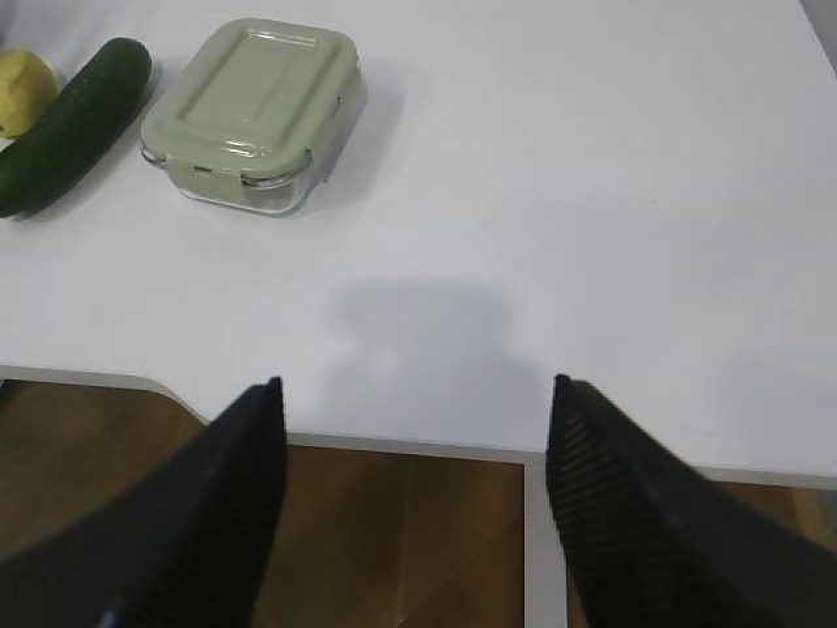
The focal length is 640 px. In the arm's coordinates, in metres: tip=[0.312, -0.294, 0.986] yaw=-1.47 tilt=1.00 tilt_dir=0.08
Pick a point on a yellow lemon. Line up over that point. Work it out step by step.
Yellow lemon: pixel (28, 81)
Where the gripper would land: (396, 586)
Offset right in the picture ≈ -0.247 m
Offset up in the picture ≈ 0.313 m
Picture right, in the arm's axes = (cos(yaw), sin(yaw)) = (cos(-1.47), sin(-1.47)) = (0.101, -0.995)
Picture up, in the arm's axes = (-sin(yaw), cos(yaw)) = (0.995, 0.101)
Move = offset right × picture right + offset up × picture up = -0.247 × (0.101, -0.995) + 0.313 × (0.995, 0.101) = (0.286, 0.277) m
New position = tip + move = (0.312, -0.294) + (0.286, 0.277) = (0.598, -0.017) m
Length of the move = √(0.286² + 0.277²) = 0.398 m
Lined up before moving (within 0.02 m)? 0.398 ≥ 0.02, so no
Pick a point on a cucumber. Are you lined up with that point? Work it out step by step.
Cucumber: pixel (100, 101)
Where the gripper would land: (396, 586)
Offset right in the picture ≈ -0.194 m
Offset up in the picture ≈ 0.292 m
Picture right, in the arm's axes = (cos(yaw), sin(yaw)) = (cos(-1.47), sin(-1.47)) = (0.101, -0.995)
Picture up, in the arm's axes = (-sin(yaw), cos(yaw)) = (0.995, 0.101)
Move = offset right × picture right + offset up × picture up = -0.194 × (0.101, -0.995) + 0.292 × (0.995, 0.101) = (0.271, 0.223) m
New position = tip + move = (0.312, -0.294) + (0.271, 0.223) = (0.583, -0.071) m
Length of the move = √(0.271² + 0.223²) = 0.351 m
Lined up (within 0.02 m)? 0.351 ≥ 0.02, so no
